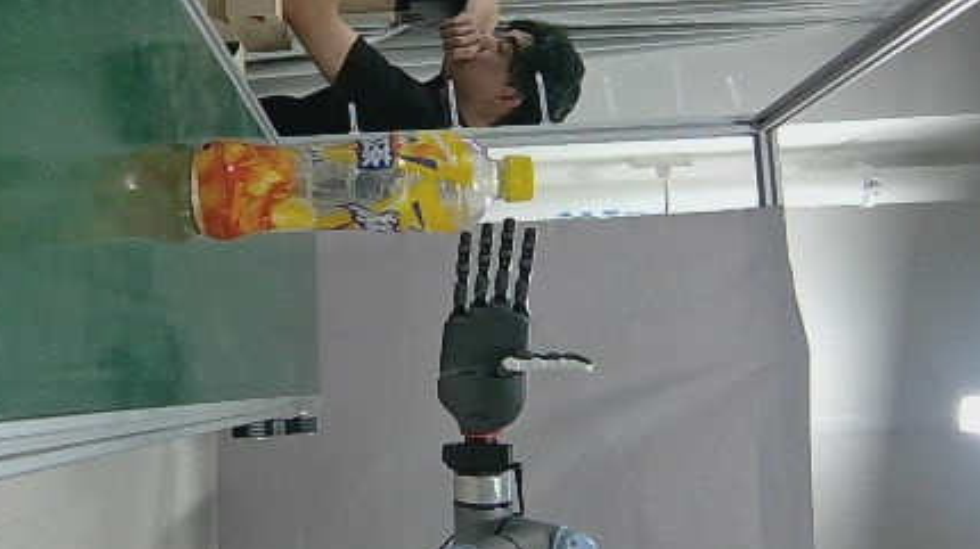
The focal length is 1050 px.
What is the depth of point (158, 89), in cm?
60.4
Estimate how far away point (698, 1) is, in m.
2.98
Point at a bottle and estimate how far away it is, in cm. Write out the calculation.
Position in the image: (390, 181)
Opposite edges: (361, 137), (364, 228)
Size in the image = sqrt((364 - 361)**2 + (228 - 137)**2) = 91 px
Physical size ~ 6.5 cm
Distance from the camera = focal length * physical size / size in the image = 1050 * 6.5 / 91 = 75.0 cm
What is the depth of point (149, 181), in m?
0.57
